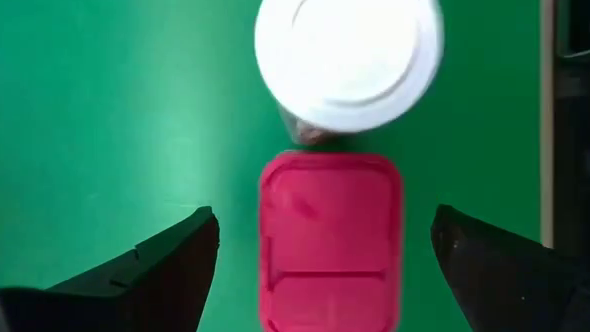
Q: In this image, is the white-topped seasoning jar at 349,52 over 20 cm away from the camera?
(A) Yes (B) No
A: (B)
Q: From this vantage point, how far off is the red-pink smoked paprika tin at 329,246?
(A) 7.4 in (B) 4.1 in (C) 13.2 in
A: (B)
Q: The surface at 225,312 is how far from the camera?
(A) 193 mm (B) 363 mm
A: (A)
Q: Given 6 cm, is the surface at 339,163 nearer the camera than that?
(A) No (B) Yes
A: (A)
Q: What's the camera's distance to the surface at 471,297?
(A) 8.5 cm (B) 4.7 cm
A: (A)
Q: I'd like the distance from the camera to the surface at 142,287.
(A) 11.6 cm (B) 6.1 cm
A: (B)
